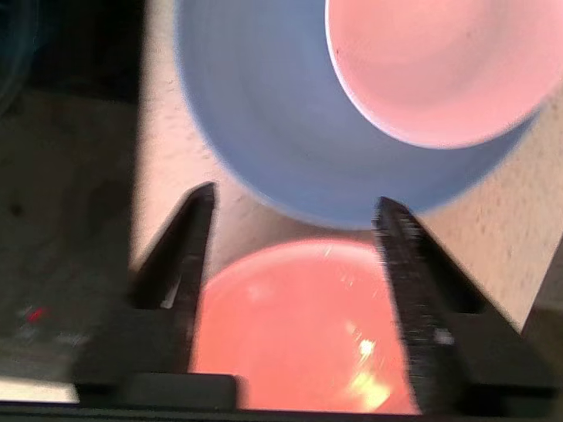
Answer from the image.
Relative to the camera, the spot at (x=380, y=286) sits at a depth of 10.8 inches.
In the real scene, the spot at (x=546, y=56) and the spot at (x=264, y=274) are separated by 7.7 inches, point to point.
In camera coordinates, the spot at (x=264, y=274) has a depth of 9.9 inches.
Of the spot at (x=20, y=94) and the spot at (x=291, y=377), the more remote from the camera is the spot at (x=291, y=377).
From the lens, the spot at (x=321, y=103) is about 9.0 inches away.
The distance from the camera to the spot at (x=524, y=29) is 8.1 inches.
